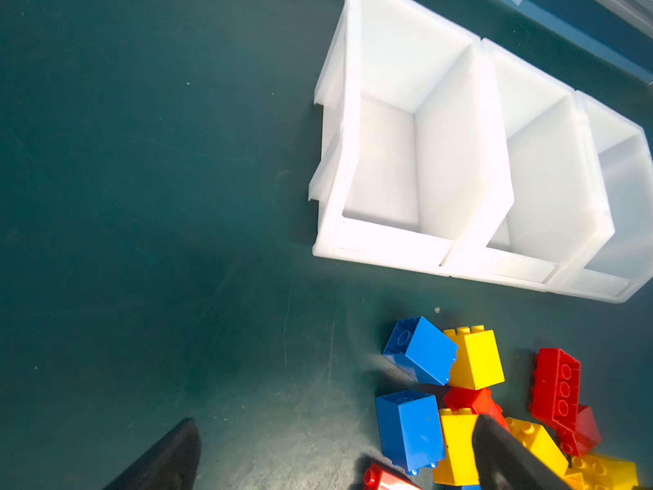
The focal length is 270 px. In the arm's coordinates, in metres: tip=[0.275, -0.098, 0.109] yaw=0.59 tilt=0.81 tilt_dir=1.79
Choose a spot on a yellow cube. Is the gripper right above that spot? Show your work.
Yellow cube: pixel (529, 433)
Where the gripper would land: (280, 383)
Offset right in the image: about 0.201 m
Offset up in the image: about -0.043 m
Image right, in the arm's axes = (cos(yaw), sin(yaw)) = (cos(0.59), sin(0.59)) = (0.831, 0.556)
Image up, in the arm's axes = (-sin(yaw), cos(yaw)) = (-0.556, 0.831)
Move = offset right * image right + offset up * image up = 0.201 * (0.831, 0.556) + (-0.043) * (-0.556, 0.831) = (0.191, 0.076) m
Goal = tip + move = (0.275, -0.098) + (0.191, 0.076) = (0.466, -0.022) m
Length of the move = sqrt(0.191^2 + 0.076^2) = 0.206 m
Lined up (within 0.02 m)? 0.206 >= 0.02, so no
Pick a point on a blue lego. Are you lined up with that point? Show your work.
Blue lego: pixel (420, 349)
Where the gripper would land: (280, 383)
Offset right in the image: about 0.093 m
Offset up in the image: about 0.020 m
Image right, in the arm's axes = (cos(yaw), sin(yaw)) = (cos(0.59), sin(0.59)) = (0.831, 0.556)
Image up, in the arm's axes = (-sin(yaw), cos(yaw)) = (-0.556, 0.831)
Move = offset right * image right + offset up * image up = 0.093 * (0.831, 0.556) + 0.020 * (-0.556, 0.831) = (0.066, 0.068) m
Goal = tip + move = (0.275, -0.098) + (0.066, 0.068) = (0.341, -0.030) m
Length of the move = sqrt(0.066^2 + 0.068^2) = 0.095 m
Lined up (within 0.02 m)? 0.095 >= 0.02, so no
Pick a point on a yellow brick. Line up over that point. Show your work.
Yellow brick: pixel (477, 370)
Where the gripper would land: (280, 383)
Offset right in the image: about 0.145 m
Offset up in the image: about 0.005 m
Image right, in the arm's axes = (cos(yaw), sin(yaw)) = (cos(0.59), sin(0.59)) = (0.831, 0.556)
Image up, in the arm's axes = (-sin(yaw), cos(yaw)) = (-0.556, 0.831)
Move = offset right * image right + offset up * image up = 0.145 * (0.831, 0.556) + 0.005 * (-0.556, 0.831) = (0.118, 0.085) m
Goal = tip + move = (0.275, -0.098) + (0.118, 0.085) = (0.393, -0.013) m
Length of the move = sqrt(0.118^2 + 0.085^2) = 0.145 m
Lined up before moving (within 0.02 m)? 0.145 >= 0.02, so no
